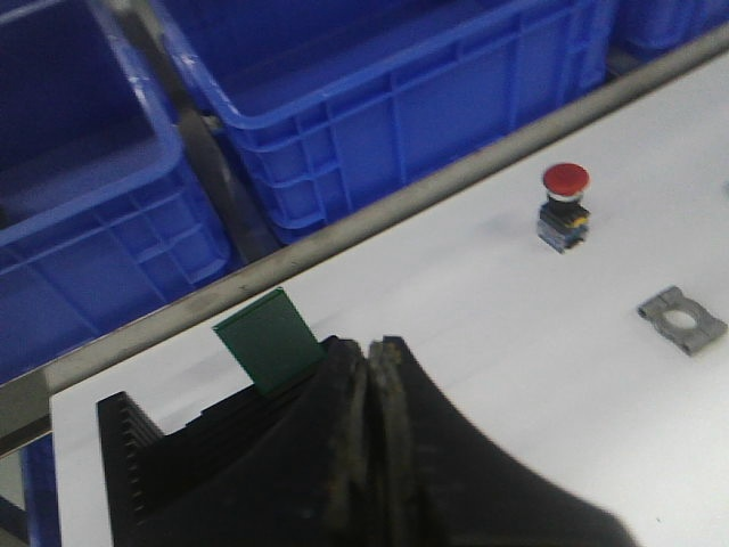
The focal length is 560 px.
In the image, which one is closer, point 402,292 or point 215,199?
point 402,292

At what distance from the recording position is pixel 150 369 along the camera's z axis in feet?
1.714

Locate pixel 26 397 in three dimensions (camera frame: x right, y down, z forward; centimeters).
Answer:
(-30.9, 13.6, 51.4)

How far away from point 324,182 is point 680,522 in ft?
1.234

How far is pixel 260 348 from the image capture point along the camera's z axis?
42.8 cm

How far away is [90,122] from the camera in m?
0.694

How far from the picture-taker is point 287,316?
0.427 meters

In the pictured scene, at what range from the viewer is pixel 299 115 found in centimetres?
45.5

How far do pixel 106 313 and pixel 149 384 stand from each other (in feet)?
0.246

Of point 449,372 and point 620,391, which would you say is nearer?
point 620,391

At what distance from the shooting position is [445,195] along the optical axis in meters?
0.614

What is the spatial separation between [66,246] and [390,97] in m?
0.289

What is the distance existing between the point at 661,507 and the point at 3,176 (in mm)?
755

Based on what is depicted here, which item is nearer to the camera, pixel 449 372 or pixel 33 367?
pixel 449 372

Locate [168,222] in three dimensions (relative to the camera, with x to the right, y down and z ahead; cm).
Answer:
(-16.4, -2.1, 46.7)

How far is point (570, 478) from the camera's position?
38.7 centimetres

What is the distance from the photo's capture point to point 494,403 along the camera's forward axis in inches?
17.15

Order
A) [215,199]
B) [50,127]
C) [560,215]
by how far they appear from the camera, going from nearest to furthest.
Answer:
[560,215] → [215,199] → [50,127]

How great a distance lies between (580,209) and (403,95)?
0.620 feet

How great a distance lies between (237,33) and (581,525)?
734mm

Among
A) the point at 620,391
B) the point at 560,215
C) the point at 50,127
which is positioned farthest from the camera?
the point at 50,127

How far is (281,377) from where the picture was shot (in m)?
0.443

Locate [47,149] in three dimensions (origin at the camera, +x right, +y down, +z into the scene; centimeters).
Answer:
(-39.2, -12.1, 69.4)
